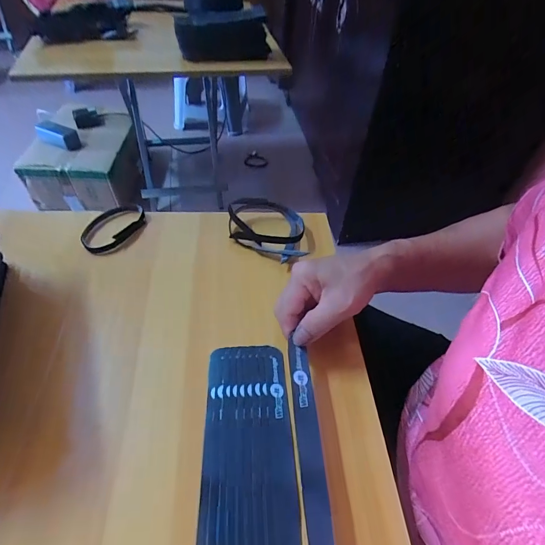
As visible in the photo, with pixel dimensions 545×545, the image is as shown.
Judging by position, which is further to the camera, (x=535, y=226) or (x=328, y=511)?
(x=328, y=511)

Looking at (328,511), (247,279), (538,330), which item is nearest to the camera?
(538,330)

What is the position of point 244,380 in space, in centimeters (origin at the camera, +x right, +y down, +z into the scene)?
(-2.6, 9.9, 31.8)

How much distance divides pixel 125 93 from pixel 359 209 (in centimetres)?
83.4

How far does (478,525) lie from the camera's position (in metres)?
0.191

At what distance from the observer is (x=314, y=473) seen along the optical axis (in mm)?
286

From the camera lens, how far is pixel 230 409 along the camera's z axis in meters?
0.302

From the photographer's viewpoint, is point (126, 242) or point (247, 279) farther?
point (247, 279)

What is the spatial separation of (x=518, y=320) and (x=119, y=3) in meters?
1.288

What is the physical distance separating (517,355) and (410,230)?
3.355 feet

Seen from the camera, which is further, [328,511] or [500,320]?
[328,511]

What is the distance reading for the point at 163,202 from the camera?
47.69 inches

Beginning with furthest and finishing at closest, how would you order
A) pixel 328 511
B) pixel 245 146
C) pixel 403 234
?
pixel 245 146 > pixel 403 234 > pixel 328 511

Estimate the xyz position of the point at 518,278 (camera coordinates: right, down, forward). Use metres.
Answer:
(0.157, 0.004, 0.220)

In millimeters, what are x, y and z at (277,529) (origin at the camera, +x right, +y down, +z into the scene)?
(3, 191, 257)

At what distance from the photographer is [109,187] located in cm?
110.5

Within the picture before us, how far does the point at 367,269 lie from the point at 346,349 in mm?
87

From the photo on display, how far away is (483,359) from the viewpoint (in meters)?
0.217

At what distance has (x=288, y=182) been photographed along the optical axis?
5.117ft

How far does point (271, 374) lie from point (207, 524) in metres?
0.123

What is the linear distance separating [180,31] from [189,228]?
0.681m

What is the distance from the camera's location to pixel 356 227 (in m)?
1.096

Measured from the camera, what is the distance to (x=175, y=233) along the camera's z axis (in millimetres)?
453
